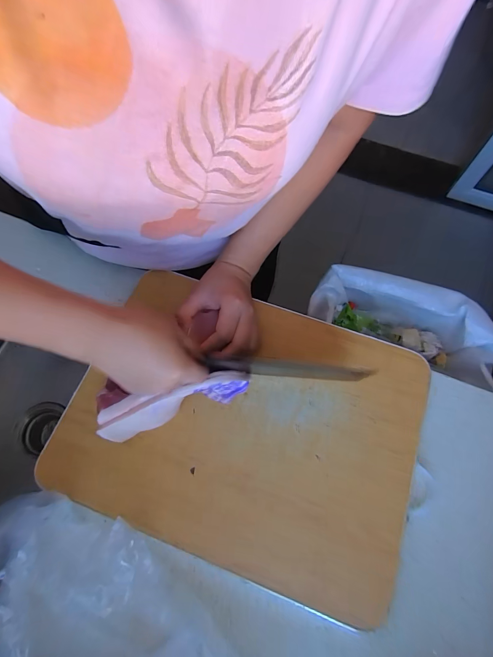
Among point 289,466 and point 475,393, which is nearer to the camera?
point 289,466

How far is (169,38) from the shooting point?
5.64 inches

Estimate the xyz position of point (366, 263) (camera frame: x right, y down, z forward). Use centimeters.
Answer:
(62.4, -33.2, 163.0)

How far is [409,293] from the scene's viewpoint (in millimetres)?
500

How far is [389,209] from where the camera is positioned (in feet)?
5.208

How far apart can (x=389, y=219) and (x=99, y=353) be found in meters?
1.665

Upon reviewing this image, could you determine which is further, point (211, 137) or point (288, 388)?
point (288, 388)

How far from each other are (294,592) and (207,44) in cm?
42.1

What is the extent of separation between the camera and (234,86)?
0.165 m

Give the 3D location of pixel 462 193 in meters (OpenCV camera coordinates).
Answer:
(0.969, -0.601, 1.425)

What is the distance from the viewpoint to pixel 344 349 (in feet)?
1.275

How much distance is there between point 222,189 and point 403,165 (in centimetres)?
225.6

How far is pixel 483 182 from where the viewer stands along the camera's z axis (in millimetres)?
1338

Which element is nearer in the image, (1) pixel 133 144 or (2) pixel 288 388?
(1) pixel 133 144

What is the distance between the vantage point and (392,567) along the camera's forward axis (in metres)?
0.301

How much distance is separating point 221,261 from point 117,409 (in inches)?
7.92

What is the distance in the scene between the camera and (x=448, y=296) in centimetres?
48.6

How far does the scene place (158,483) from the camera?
1.070 ft

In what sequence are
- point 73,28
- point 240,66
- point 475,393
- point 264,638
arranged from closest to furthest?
point 73,28 → point 240,66 → point 264,638 → point 475,393

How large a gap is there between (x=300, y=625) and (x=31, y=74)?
458 millimetres

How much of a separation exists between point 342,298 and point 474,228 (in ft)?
4.153

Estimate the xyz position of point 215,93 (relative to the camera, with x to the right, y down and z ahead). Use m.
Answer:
(-0.016, -0.121, 0.167)

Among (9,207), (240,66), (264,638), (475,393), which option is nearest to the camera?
(240,66)
